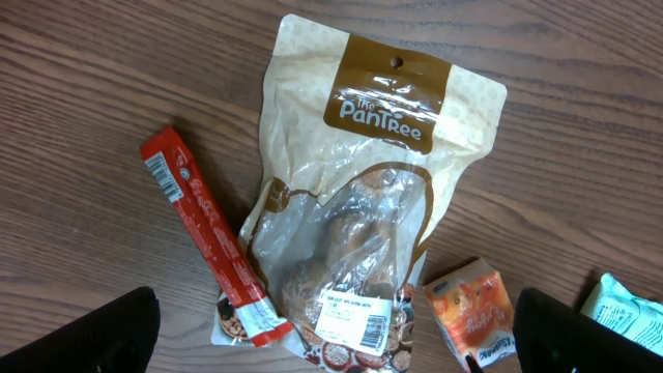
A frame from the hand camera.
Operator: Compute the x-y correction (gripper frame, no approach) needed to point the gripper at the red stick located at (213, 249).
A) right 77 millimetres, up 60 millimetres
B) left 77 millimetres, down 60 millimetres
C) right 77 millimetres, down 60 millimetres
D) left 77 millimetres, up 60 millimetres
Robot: B)
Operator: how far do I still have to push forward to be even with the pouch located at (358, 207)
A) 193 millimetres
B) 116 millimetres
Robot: B)
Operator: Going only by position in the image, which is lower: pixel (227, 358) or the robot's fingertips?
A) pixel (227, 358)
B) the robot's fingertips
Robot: A)
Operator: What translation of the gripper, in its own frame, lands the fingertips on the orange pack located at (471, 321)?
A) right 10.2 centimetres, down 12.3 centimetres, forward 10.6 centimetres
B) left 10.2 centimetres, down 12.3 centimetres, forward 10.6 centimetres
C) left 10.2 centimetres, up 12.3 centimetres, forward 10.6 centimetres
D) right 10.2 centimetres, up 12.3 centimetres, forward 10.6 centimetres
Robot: A)
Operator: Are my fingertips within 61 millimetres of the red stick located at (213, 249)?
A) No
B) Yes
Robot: A)
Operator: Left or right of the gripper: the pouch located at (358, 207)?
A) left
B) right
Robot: B)
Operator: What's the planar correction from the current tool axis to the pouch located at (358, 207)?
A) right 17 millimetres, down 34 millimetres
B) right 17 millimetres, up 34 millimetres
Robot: A)
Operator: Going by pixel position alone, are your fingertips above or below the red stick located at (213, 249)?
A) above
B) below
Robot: B)
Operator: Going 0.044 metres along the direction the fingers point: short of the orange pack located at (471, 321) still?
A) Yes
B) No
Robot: A)
